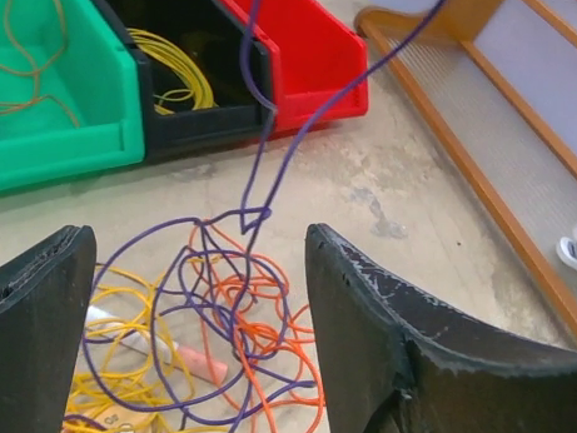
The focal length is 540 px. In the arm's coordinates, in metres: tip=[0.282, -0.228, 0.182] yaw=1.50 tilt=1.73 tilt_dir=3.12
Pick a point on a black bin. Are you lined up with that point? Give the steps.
Black bin: pixel (188, 54)
Spot straight below the gripper: below the image
Offset right in the image ~ 0.012 m
Offset up in the image ~ 0.356 m
Image right, in the arm's axes = (cos(yaw), sin(yaw)) = (cos(1.50), sin(1.50)) = (0.071, 0.997)
Image up, in the arm's axes = (-sin(yaw), cos(yaw)) = (-0.997, 0.071)
Move = offset right * image right + offset up * image up = 0.012 * (0.071, 0.997) + 0.356 * (-0.997, 0.071) = (-0.354, 0.037) m
Target = tip + move = (0.282, -0.228) + (-0.354, 0.037) = (-0.072, -0.191) m
Length of the move = sqrt((-0.354)**2 + 0.037**2) = 0.356 m
Lined up (within 0.02 m)? 0.356 >= 0.02, so no
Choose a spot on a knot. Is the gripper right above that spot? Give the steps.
Knot: pixel (253, 214)
Spot straight below the gripper: below the image
Offset right in the image ~ 0.078 m
Offset up in the image ~ 0.187 m
Image right, in the arm's axes = (cos(yaw), sin(yaw)) = (cos(1.50), sin(1.50)) = (0.071, 0.997)
Image up, in the arm's axes = (-sin(yaw), cos(yaw)) = (-0.997, 0.071)
Move = offset right * image right + offset up * image up = 0.078 * (0.071, 0.997) + 0.187 * (-0.997, 0.071) = (-0.181, 0.091) m
Target = tip + move = (0.282, -0.228) + (-0.181, 0.091) = (0.101, -0.137) m
Length of the move = sqrt((-0.181)**2 + 0.091**2) = 0.203 m
Lined up (within 0.02 m)? 0.203 >= 0.02, so no
